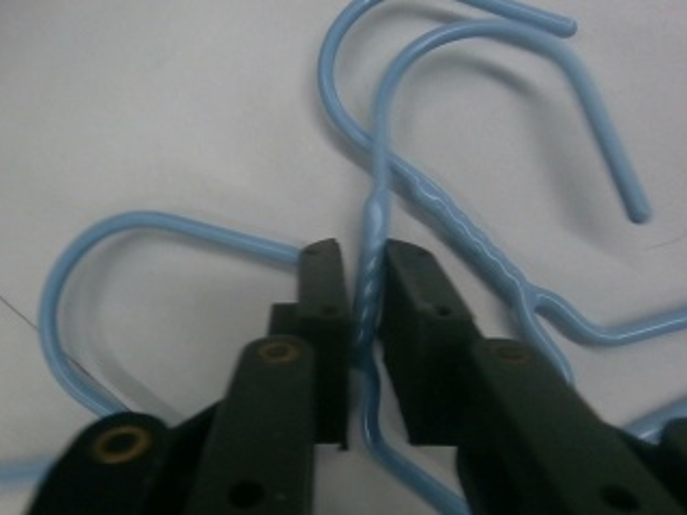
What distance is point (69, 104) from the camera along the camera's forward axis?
12.4 centimetres

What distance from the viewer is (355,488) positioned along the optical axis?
0.11m

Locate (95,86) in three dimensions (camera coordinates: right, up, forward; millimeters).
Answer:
(-68, 47, 125)

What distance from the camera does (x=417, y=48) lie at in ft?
0.40

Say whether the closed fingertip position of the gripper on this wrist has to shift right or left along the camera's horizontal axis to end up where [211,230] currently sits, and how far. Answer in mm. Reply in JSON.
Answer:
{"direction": "left", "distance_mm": 36}

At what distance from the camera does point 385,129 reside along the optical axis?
0.12 m

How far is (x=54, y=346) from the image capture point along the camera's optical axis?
0.11 meters

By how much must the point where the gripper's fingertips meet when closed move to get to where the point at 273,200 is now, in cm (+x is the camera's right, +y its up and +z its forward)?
(-2.1, 2.1, 0.5)

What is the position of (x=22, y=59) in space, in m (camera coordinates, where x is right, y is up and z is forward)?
(-0.091, 0.056, 0.127)

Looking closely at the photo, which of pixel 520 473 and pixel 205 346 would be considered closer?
pixel 520 473

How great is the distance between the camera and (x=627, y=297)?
0.365 ft

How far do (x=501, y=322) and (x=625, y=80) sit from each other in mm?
69

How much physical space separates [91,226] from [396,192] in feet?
0.26

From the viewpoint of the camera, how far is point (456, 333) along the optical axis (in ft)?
0.24

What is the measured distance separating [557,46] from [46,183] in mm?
139

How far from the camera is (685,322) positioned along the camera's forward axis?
10.9 centimetres

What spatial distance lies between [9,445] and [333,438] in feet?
0.29

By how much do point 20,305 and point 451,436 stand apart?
110 mm

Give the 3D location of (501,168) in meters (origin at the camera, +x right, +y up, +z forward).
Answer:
(0.039, 0.022, 0.117)

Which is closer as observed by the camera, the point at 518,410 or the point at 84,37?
the point at 518,410

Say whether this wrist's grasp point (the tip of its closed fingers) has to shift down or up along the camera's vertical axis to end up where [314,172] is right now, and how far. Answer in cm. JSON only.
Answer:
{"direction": "up", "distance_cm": 2.8}

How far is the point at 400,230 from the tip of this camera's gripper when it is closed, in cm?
1.7

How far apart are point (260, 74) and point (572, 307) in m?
0.10

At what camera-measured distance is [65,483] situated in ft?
0.16
